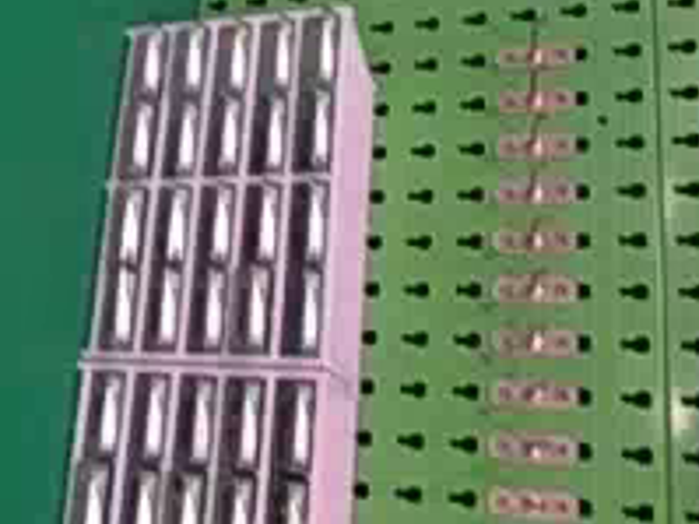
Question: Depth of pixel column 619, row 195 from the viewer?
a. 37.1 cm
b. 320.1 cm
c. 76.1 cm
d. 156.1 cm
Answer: c

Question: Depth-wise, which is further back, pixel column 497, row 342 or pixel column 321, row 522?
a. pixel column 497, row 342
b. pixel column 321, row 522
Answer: a

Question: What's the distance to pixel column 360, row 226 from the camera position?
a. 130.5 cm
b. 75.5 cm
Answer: b

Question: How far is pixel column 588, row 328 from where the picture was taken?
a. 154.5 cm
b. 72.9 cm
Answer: b

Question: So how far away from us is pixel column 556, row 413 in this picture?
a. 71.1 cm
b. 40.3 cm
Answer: a

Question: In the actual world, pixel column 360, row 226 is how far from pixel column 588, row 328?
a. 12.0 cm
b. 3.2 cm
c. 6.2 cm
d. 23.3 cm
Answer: d

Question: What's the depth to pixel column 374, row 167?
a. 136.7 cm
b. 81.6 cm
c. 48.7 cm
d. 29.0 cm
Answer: b

